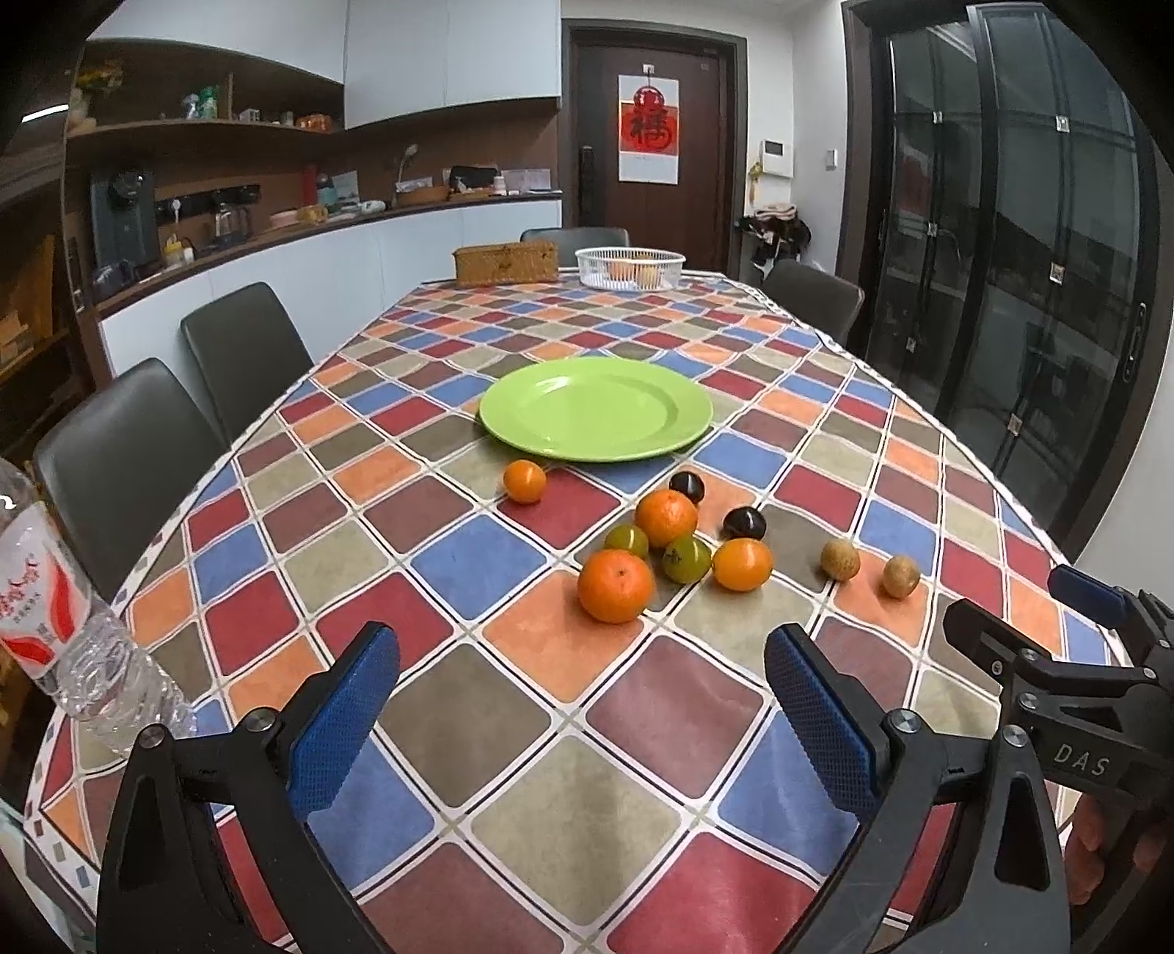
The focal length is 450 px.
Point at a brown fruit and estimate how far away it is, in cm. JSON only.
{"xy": [902, 574], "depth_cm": 23.5}
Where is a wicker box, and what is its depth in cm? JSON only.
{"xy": [511, 263], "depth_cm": 97.4}
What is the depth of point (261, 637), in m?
0.223
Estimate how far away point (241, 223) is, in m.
1.065
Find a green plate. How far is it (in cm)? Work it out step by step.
Position in the image: (572, 409)
Endpoints: (479, 409), (712, 409)
Size in pixels = 712 − 479 = 233 px
Actual size ≈ 21.8 cm
Distance from the camera = focal length × actual size ÷ size in pixels = 450 × 21.8 ÷ 233 = 42.1 cm
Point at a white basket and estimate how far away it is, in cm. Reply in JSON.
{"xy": [609, 269], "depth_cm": 89.0}
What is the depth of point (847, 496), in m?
0.333
